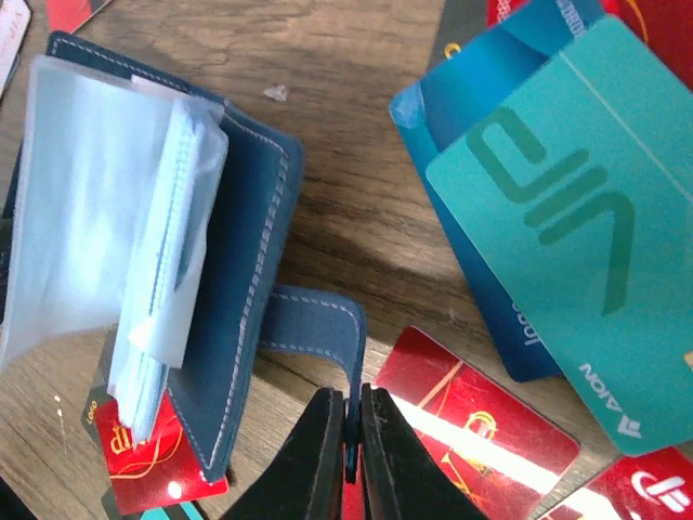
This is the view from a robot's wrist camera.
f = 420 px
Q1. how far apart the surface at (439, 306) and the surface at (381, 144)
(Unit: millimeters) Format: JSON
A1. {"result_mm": 50}

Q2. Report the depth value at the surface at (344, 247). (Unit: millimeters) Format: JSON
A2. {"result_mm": 135}

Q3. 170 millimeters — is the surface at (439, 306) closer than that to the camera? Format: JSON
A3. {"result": true}

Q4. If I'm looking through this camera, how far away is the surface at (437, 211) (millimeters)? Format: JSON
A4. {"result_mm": 117}

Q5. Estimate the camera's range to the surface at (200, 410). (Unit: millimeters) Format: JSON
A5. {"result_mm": 112}

